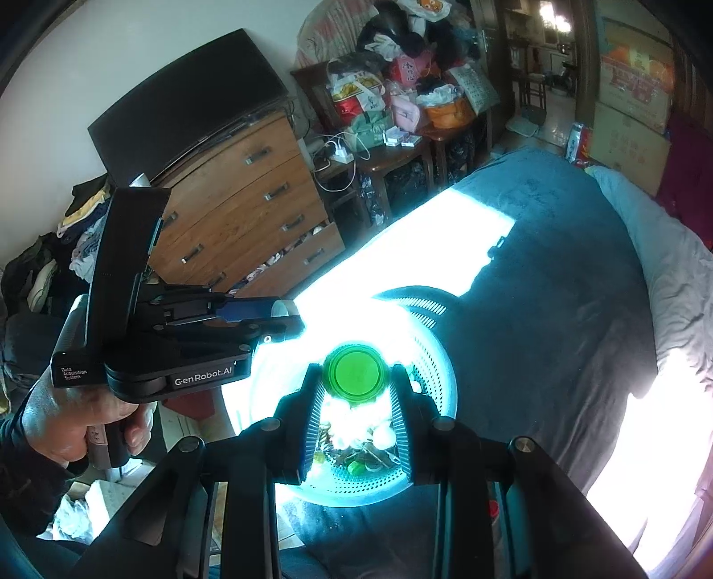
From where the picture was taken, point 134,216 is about 8.5 cm away.
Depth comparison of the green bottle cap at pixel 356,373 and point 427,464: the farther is the green bottle cap at pixel 356,373.
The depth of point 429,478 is 6.4 cm.
